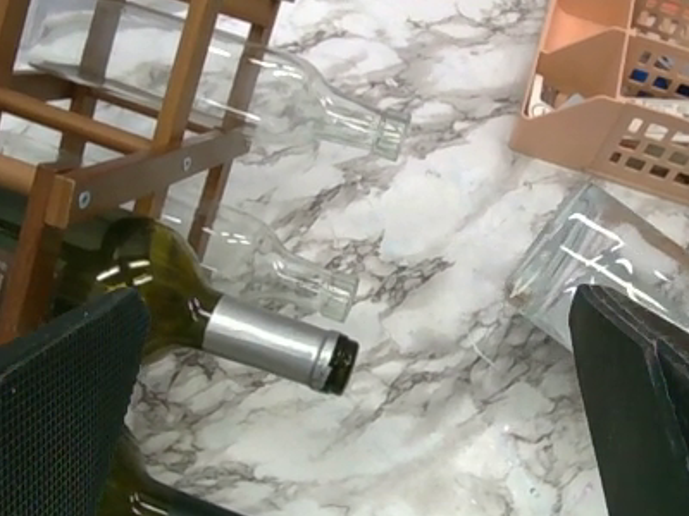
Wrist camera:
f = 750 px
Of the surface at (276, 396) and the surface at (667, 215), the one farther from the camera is the surface at (667, 215).
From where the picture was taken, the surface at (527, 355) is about 52.8cm away.
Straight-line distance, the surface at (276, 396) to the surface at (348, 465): 6.5cm.
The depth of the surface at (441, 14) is 69.9cm.
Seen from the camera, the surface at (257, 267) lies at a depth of 51.6cm.
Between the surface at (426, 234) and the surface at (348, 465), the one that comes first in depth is the surface at (348, 465).
